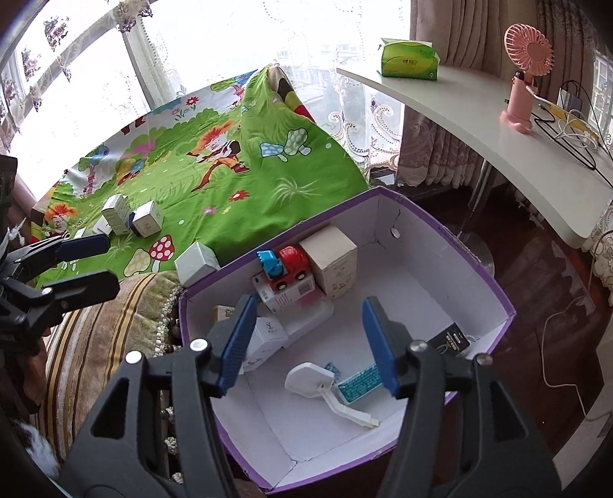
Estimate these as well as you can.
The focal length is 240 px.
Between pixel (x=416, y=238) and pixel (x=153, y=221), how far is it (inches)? About 15.7 inches
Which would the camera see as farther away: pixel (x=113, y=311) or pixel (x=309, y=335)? Pixel (x=309, y=335)
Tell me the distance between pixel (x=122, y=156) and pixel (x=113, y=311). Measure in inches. About 25.7 inches
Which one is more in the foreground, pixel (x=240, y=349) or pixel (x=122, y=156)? Pixel (x=240, y=349)
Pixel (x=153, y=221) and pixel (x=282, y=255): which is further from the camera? Pixel (x=153, y=221)
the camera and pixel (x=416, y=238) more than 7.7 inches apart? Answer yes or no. Yes
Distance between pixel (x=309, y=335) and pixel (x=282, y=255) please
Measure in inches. About 4.9 inches
